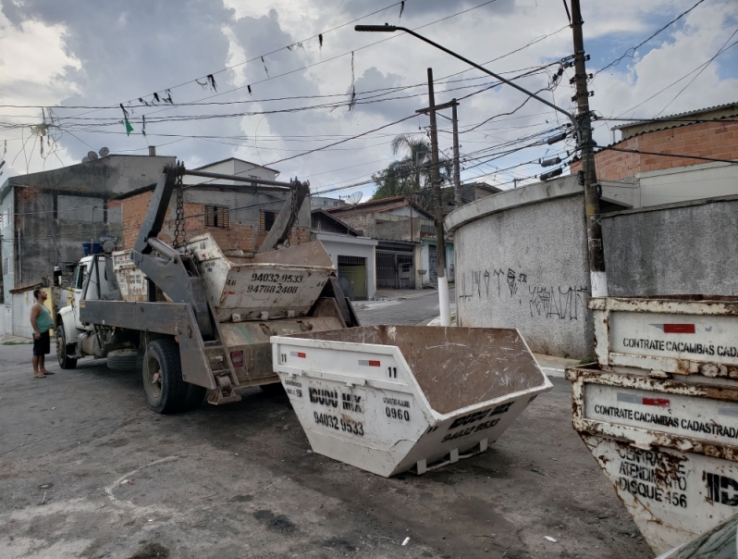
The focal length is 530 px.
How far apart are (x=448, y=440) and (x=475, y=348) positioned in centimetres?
124

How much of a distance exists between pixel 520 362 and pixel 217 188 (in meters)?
24.1

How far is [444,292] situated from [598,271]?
6245 millimetres

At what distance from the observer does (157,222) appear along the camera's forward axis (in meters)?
7.32

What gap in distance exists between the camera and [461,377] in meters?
5.29

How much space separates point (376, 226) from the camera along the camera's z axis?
132 ft

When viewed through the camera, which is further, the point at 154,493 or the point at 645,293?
the point at 645,293

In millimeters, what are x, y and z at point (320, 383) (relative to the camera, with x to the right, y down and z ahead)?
(-439, 940, 4816)

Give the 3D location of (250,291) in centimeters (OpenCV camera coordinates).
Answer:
(-147, 14, 661)

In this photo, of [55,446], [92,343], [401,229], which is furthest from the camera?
[401,229]

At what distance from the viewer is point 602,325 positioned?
3.29 meters

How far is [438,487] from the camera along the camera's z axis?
443cm

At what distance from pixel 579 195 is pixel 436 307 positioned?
13.1 metres

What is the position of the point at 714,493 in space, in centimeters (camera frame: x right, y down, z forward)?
(182, 113, 281)

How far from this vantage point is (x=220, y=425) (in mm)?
6441

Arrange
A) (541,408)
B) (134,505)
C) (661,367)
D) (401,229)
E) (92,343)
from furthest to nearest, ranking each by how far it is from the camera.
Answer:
(401,229), (92,343), (541,408), (134,505), (661,367)

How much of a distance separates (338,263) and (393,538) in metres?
27.6

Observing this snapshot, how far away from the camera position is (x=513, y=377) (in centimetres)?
525

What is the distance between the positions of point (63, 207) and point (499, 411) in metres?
30.0

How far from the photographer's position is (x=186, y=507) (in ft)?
13.5

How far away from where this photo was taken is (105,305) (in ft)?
27.2

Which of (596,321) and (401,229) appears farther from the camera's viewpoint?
(401,229)

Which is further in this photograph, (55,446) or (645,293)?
(645,293)
